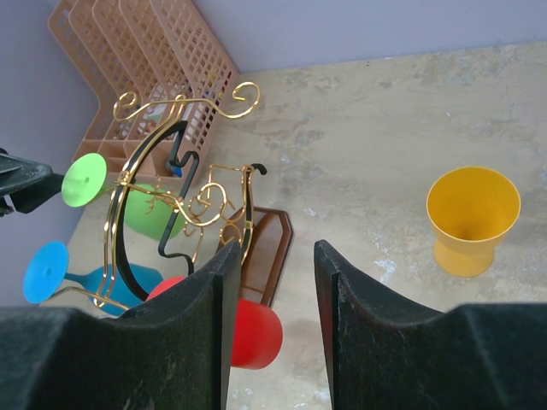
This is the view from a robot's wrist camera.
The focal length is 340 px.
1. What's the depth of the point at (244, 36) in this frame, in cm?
Approximately 72.5 cm.
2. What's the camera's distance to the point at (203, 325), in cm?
Approximately 7.6 cm.
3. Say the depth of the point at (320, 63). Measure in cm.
Approximately 73.2 cm.
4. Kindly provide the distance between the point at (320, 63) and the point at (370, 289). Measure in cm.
Approximately 73.0 cm.
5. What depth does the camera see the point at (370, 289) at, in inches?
Approximately 3.5 in.
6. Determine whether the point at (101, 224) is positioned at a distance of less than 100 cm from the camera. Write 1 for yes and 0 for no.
1
